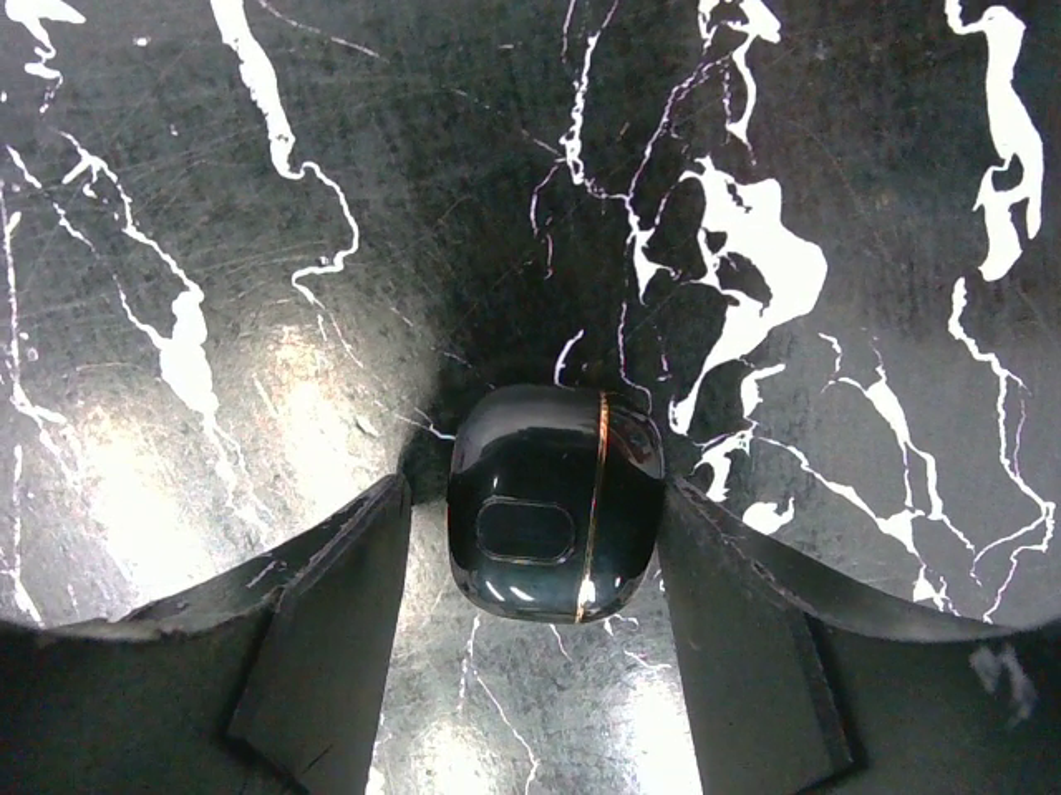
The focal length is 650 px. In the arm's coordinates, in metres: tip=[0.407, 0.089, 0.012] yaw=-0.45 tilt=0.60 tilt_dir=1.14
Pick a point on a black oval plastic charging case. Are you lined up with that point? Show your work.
Black oval plastic charging case: pixel (554, 497)
Going straight down, the gripper lands at: (529, 488)
Offset right in the picture ≈ 0.005 m
Offset up in the picture ≈ 0.007 m
Picture right, in the arm's axes = (cos(yaw), sin(yaw)) = (cos(-0.45), sin(-0.45)) = (0.900, -0.435)
Picture up, in the arm's axes = (-sin(yaw), cos(yaw)) = (0.435, 0.900)
Move = offset right * picture right + offset up * picture up = 0.005 * (0.900, -0.435) + 0.007 * (0.435, 0.900) = (0.008, 0.004) m
New position = tip + move = (0.407, 0.089) + (0.008, 0.004) = (0.415, 0.093) m
Length of the move = sqrt(0.008^2 + 0.004^2) = 0.009 m
Lined up (within 0.02 m)? 0.009 < 0.02, so yes
